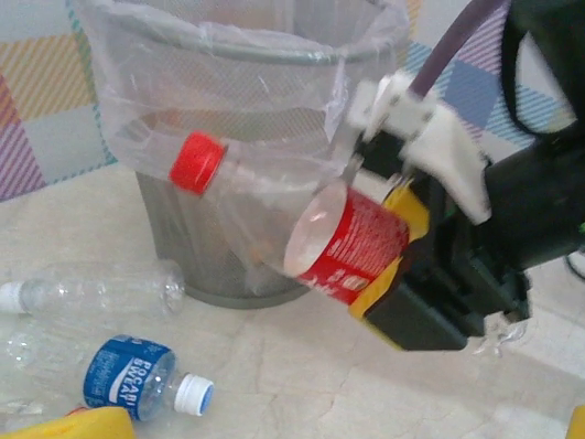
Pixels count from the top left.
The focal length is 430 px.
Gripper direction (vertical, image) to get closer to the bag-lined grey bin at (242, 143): up.
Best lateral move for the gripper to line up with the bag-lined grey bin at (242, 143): left.
